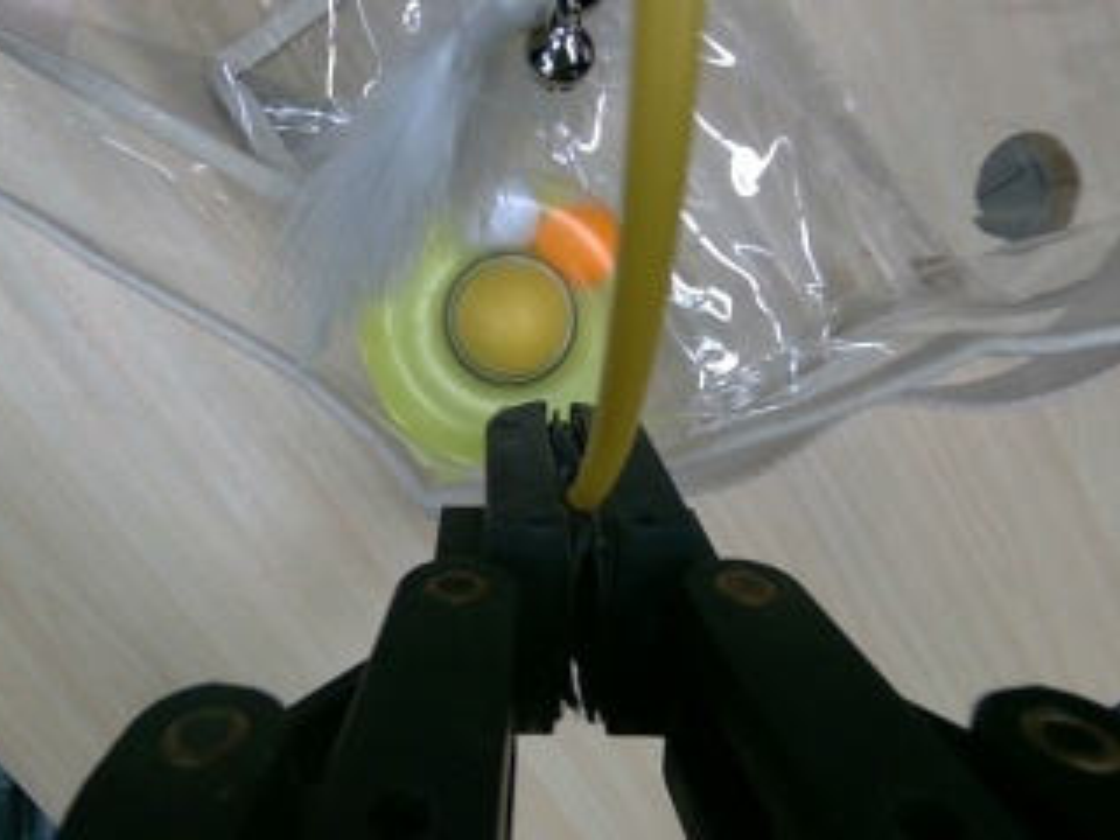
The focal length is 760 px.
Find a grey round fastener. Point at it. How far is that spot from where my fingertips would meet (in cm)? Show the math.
Where the fingertips would meet: pixel (552, 464), depth ~ 11.2 cm
Grey round fastener: pixel (1023, 187), depth ~ 33.2 cm
Ahead = object depth - fingertip depth = 33.2 - 11.2 = 22.0 cm
Right of the fingertips ~ 22.5 cm
Down from the fingertips ~ -10.9 cm
Straight-line distance = sqrt(ahead**2 + right**2 + down**2) = sqrt(22.0**2 + 22.5**2 + (-10.9)**2) = 33.3 cm
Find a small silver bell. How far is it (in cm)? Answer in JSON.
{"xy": [558, 50], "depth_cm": 28.4}
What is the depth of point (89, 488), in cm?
31.5
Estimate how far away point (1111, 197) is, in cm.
33.6
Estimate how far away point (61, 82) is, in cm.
29.1
